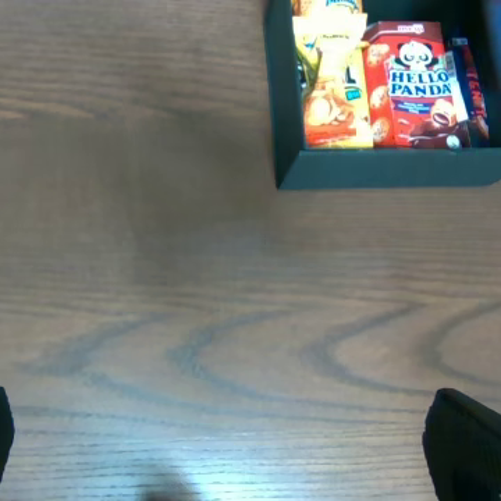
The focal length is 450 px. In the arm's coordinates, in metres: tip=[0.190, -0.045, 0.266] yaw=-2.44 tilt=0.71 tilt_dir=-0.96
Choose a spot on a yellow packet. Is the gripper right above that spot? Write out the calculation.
Yellow packet: pixel (337, 99)
Going straight down, the gripper lands at: (184, 377)
Error right in the image ≈ 0.122 m
Error up in the image ≈ 0.225 m
Image right, in the arm's axes = (cos(yaw), sin(yaw)) = (cos(-2.44), sin(-2.44)) = (-0.764, -0.645)
Image up, in the arm's axes = (-sin(yaw), cos(yaw)) = (0.645, -0.764)
Move = error right × image right + error up × image up = 0.122 × (-0.764, -0.645) + 0.225 × (0.645, -0.764) = (0.052, -0.251) m
New position = tip + move = (0.190, -0.045) + (0.052, -0.251) = (0.242, -0.296) m
Length of the move = √(0.052² + (-0.251)²) = 0.256 m
Lined up (within 0.02 m)? 0.256 ≥ 0.02, so no
